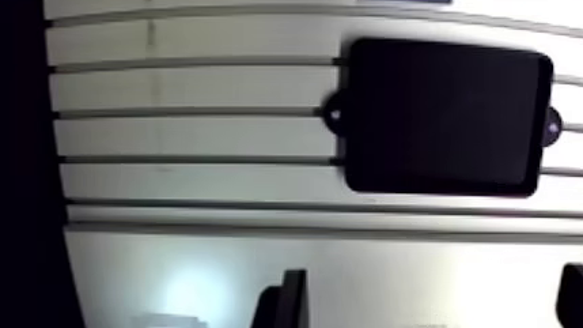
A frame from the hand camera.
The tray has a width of 5.9 in.
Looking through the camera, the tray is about 19.5 in away.
